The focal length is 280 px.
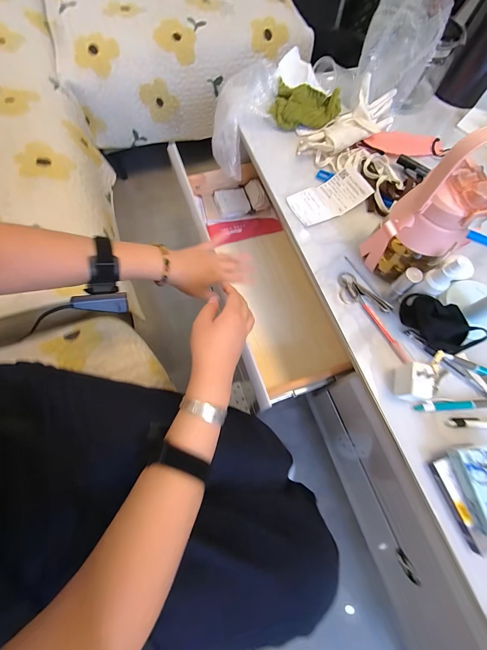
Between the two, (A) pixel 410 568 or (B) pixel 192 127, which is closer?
(A) pixel 410 568

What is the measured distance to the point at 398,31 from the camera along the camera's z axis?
1.705 feet

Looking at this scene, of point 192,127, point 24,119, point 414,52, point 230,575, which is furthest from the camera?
point 192,127

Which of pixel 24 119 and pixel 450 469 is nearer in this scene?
pixel 450 469

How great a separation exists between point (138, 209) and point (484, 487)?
4.363 ft

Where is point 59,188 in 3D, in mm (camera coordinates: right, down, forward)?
(-449, -333, 681)

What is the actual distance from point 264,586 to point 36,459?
0.981ft

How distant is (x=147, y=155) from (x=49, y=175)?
589 millimetres

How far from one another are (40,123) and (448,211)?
3.163 ft

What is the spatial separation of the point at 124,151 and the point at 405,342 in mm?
1210

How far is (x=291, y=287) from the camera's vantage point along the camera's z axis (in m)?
0.722

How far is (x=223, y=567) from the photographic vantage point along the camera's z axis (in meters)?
0.300

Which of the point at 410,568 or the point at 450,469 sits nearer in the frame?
the point at 450,469

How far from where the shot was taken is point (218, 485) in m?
0.369

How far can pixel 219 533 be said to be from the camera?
320mm

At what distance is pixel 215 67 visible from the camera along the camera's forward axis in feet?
3.054

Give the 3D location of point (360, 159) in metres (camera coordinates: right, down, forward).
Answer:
(0.240, -0.339, 0.573)

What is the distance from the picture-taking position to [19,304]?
20.81 inches

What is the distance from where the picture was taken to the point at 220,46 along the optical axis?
926mm

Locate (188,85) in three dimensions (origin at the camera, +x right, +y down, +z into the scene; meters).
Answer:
(-0.189, -0.822, 0.961)

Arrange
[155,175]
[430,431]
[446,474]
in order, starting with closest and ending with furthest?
[446,474] < [430,431] < [155,175]

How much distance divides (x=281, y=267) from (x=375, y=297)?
324 mm

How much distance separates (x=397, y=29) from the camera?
520mm
